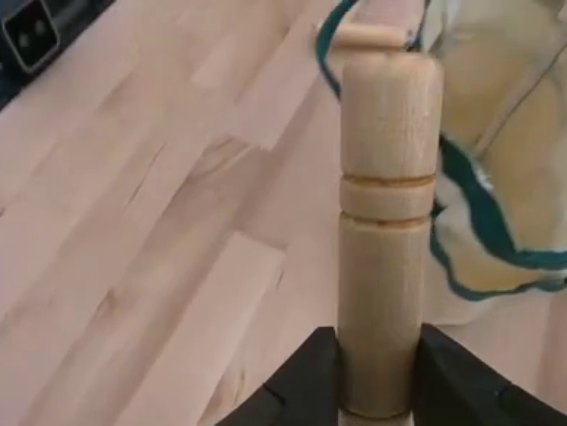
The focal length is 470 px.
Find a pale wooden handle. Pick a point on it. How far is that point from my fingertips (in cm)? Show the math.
Where the fingertips would meet: pixel (373, 346), depth ≈ 10.9 cm
Pale wooden handle: pixel (391, 95), depth ≈ 7.8 cm
Forward = object depth − fingertip depth = 7.8 − 10.9 = -3.1 cm
Right of the fingertips ≈ 0.0 cm
Down from the fingertips ≈ -4.7 cm
Total distance = √(forward² + right² + down²) = √((-3.1)² + 0.0² + (-4.7)²) = 5.6 cm
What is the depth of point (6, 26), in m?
0.331
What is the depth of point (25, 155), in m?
0.342
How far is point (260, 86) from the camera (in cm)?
41.0
